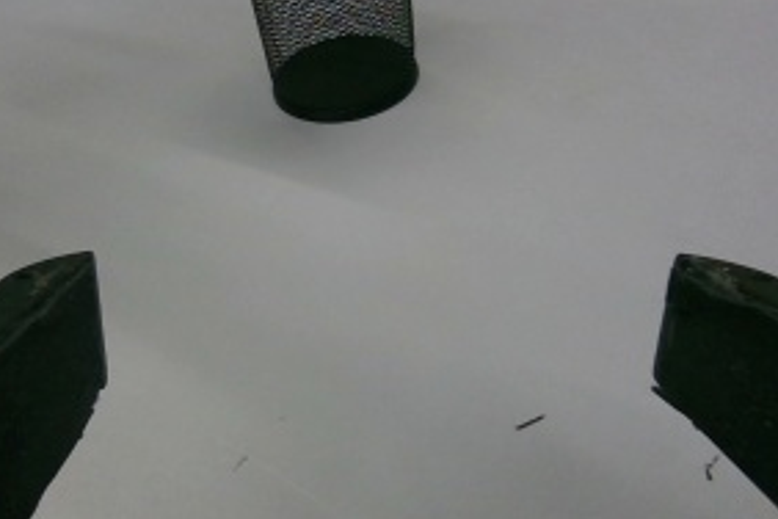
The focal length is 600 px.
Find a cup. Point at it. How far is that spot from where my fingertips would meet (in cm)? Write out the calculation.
Where the fingertips would meet: pixel (371, 271), depth ≈ 11.2 cm
Cup: pixel (335, 17), depth ≈ 27.6 cm
Forward = object depth - fingertip depth = 27.6 - 11.2 = 16.4 cm
Right of the fingertips ≈ -0.4 cm
Down from the fingertips ≈ -10.7 cm
Straight-line distance = √(forward² + right² + down²) = √(16.4² + (-0.4)² + (-10.7)²) = 19.6 cm
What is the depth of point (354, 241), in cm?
25.3
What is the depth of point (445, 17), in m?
0.377
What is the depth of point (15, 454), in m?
0.064
